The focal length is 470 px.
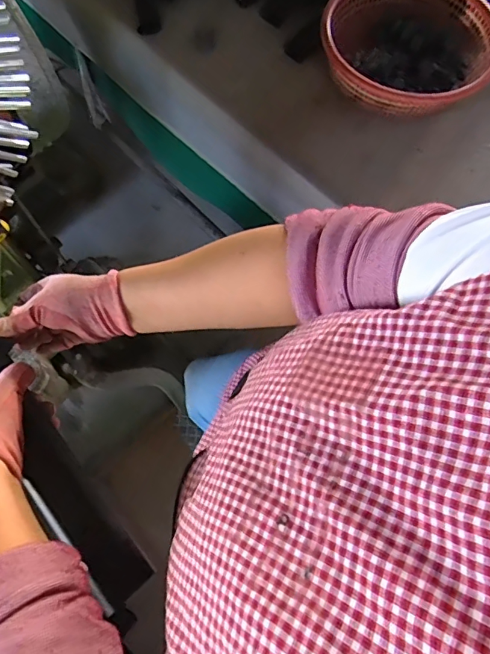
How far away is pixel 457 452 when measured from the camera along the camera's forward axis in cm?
20.2

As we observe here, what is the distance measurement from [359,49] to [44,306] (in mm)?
802

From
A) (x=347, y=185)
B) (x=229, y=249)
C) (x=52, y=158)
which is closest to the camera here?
(x=229, y=249)

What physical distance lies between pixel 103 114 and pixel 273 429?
1469 millimetres

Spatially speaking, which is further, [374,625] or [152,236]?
[152,236]

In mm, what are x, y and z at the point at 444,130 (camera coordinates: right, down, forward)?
(354, -355, 846)

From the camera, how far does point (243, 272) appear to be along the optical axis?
0.384 meters

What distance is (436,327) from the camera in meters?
0.230

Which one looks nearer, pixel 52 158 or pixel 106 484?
pixel 106 484

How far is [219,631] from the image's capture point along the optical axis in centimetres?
23.5

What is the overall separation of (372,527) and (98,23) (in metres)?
1.109

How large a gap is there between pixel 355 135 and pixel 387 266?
633 mm

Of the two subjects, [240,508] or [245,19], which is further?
[245,19]

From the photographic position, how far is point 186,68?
2.862 ft

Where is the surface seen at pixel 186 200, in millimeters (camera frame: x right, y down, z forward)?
(-184, -390, 1399)

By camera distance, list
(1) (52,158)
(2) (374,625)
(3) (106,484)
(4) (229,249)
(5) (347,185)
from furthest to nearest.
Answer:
(1) (52,158) → (3) (106,484) → (5) (347,185) → (4) (229,249) → (2) (374,625)

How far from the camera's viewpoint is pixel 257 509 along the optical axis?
0.253m

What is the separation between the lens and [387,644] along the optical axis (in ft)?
0.615

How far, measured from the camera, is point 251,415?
0.949ft

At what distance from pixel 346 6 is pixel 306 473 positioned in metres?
0.902

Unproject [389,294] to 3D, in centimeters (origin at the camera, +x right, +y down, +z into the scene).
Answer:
(9.2, -2.2, 31.1)

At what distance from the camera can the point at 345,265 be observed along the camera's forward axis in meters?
0.340

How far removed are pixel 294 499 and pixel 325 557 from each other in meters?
0.032
